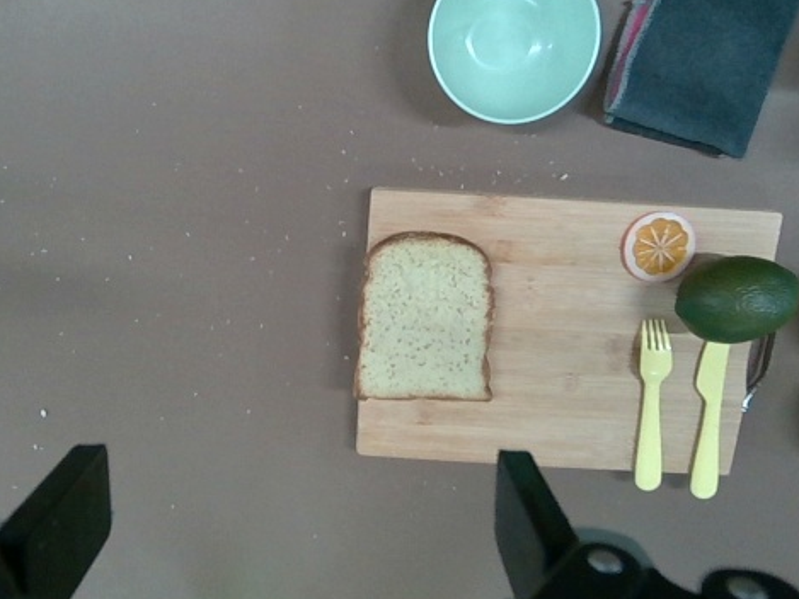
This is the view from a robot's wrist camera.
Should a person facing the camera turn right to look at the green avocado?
No.

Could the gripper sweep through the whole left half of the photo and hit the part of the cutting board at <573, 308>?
No.

